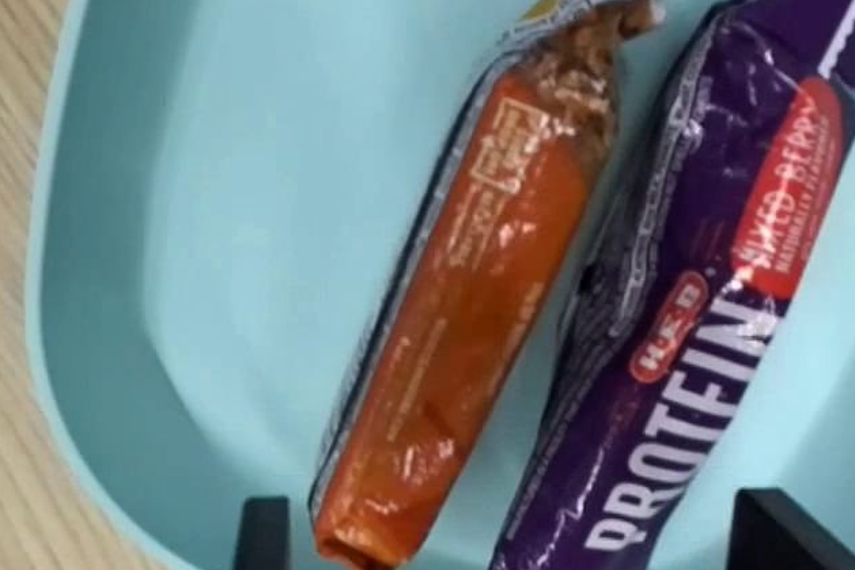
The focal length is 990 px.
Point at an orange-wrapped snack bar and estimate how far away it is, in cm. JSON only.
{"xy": [462, 320], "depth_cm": 17.9}
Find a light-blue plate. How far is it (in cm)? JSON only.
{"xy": [252, 185], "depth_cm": 22.1}
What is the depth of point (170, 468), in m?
0.235
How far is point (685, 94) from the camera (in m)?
0.175
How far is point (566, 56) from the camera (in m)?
0.162
